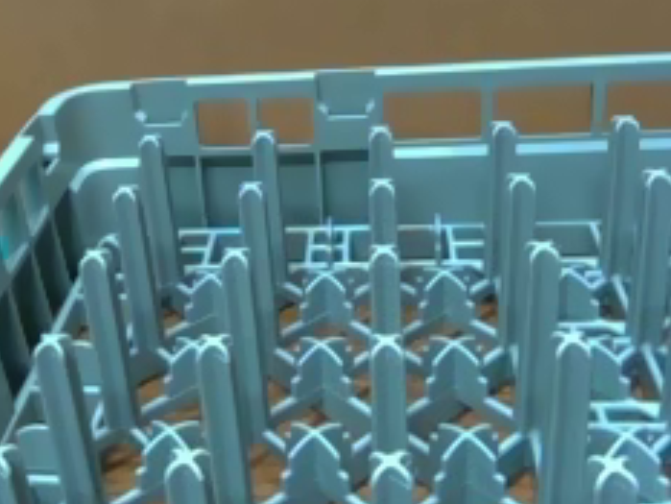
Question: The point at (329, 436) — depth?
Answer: about 34.3 centimeters

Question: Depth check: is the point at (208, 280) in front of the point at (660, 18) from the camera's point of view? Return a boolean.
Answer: true

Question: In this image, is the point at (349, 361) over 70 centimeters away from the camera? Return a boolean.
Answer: false

